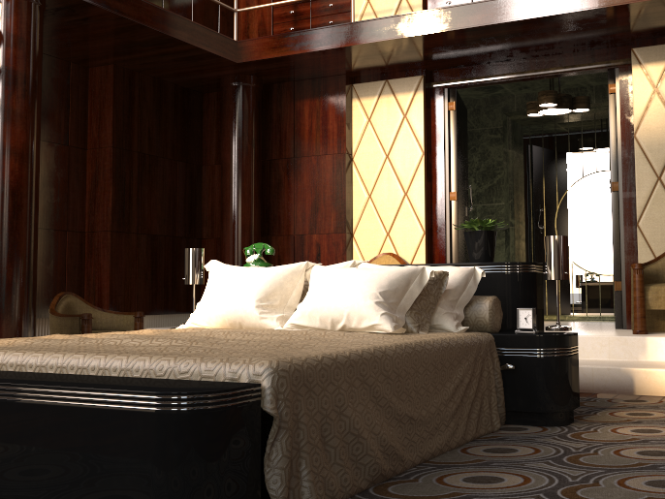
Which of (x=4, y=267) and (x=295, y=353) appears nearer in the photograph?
(x=295, y=353)

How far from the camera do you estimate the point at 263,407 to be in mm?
1957

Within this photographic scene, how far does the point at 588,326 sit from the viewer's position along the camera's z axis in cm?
633

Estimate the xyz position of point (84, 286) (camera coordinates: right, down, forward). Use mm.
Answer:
(-1789, 264, 6297)

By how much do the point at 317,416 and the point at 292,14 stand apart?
5.39 metres

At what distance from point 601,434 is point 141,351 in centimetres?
176

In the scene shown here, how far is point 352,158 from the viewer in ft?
21.6

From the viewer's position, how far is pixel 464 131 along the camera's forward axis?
691cm

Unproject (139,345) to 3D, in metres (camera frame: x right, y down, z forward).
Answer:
(-0.57, 0.28, 2.57)

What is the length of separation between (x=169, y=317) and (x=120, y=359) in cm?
463

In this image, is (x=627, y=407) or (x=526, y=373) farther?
(x=627, y=407)

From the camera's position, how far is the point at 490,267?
371cm

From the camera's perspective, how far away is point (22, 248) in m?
4.63

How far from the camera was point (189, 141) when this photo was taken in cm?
702

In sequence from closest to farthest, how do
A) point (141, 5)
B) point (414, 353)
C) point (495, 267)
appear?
point (414, 353)
point (495, 267)
point (141, 5)

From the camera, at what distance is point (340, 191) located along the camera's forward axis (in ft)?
21.4

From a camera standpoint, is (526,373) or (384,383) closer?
(384,383)

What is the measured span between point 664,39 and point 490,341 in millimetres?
3228

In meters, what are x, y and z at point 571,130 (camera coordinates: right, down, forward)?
(2.17, -1.08, 7.69)

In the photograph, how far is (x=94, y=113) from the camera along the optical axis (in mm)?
6331

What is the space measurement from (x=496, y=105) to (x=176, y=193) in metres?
2.98

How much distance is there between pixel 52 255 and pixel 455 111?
3071mm

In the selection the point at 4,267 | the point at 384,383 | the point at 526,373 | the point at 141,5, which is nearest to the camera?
the point at 384,383
